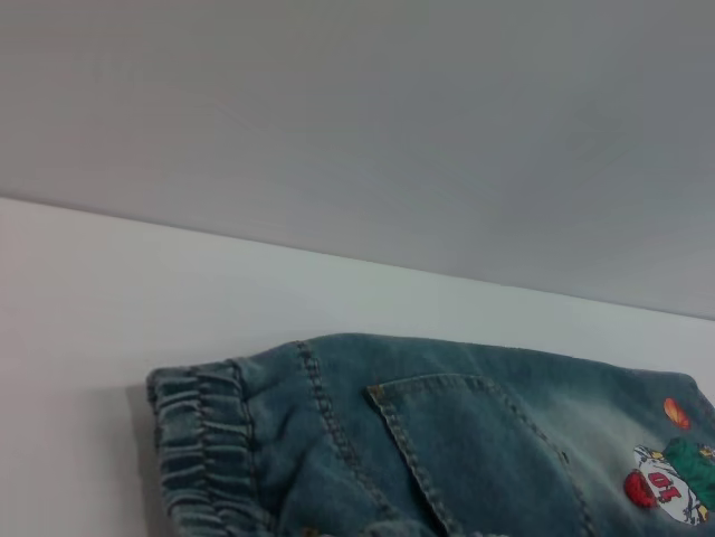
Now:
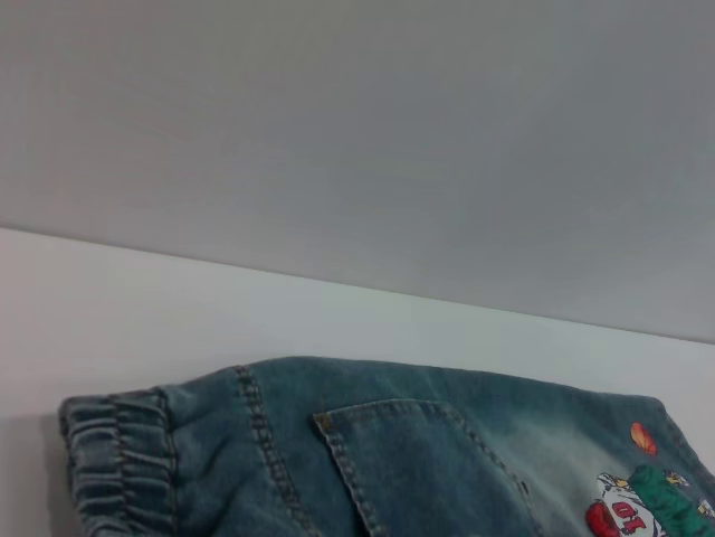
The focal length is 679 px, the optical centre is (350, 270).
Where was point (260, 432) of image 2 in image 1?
[321, 402]
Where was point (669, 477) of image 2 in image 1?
[702, 450]
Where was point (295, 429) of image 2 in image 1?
[352, 400]
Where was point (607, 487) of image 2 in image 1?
[643, 458]
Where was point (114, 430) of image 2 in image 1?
[196, 402]
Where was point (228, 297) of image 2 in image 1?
[282, 279]
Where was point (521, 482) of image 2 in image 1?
[561, 452]
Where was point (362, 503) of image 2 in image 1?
[416, 468]
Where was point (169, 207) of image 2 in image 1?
[228, 195]
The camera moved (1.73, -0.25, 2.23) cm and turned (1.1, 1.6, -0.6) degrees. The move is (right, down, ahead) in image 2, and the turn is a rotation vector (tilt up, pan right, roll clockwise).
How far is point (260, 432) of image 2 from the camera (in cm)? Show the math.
Match in image 1: (321, 402)
Lens distortion: small
Corrected for the turn = (321, 402) rotated by (-1.1, -1.6, 0.6) degrees = (300, 415)
Parallax in x = 300 - 260 = 40 px
Pixels from centre = 300 - 350 = -50 px
Depth = (focal length * move right - pixels from centre * move ahead) / parallax = (679 * 1.73 - (-50) * 2.23) / 40 = (1174.67 - (-111.5)) / 40 = 1286.17 / 40 = 32.2 cm
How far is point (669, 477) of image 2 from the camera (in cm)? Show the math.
Match in image 1: (702, 450)
Lens distortion: small
Corrected for the turn = (702, 450) rotated by (-1.1, -1.6, 0.6) degrees = (678, 465)
Parallax in y = 465 - 477 = -12 px
Pixels from centre = 465 - 270 = 195 px
Depth = (focal length * move down - pixels from centre * move ahead) / parallax = (679 * (-0.25) - 195 * 2.23) / (-12) = (-169.75 - 434.85) / (-12) = -604.6 / (-12) = 50.4 cm
